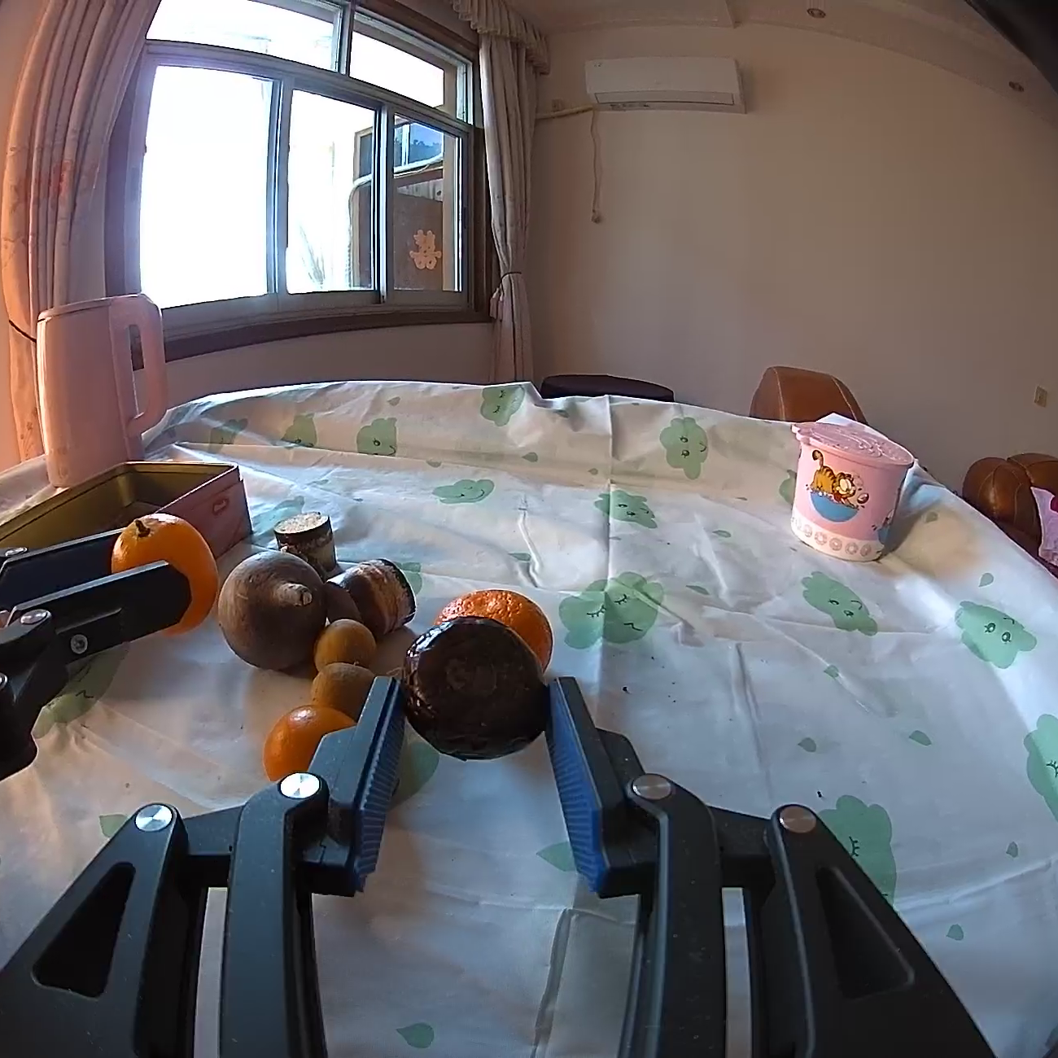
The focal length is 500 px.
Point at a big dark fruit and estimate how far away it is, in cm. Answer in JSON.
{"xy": [475, 692], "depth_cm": 10.8}
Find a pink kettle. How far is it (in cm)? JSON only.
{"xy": [91, 417], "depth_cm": 43.1}
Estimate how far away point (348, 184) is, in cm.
147.9
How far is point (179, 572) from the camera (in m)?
0.12
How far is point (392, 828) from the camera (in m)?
0.14
